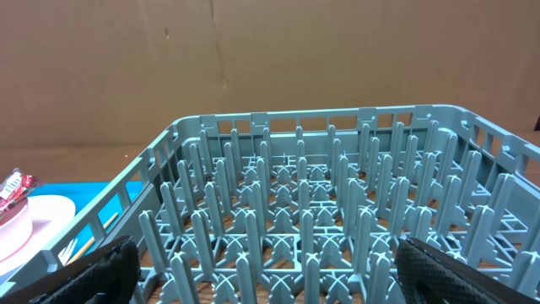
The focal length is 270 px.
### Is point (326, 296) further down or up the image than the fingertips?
down

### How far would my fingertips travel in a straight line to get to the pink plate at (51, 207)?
0.448 m

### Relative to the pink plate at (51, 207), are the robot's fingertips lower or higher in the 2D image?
lower

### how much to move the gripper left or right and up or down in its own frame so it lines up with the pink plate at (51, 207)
0.323 m to the left / 0.173 m down

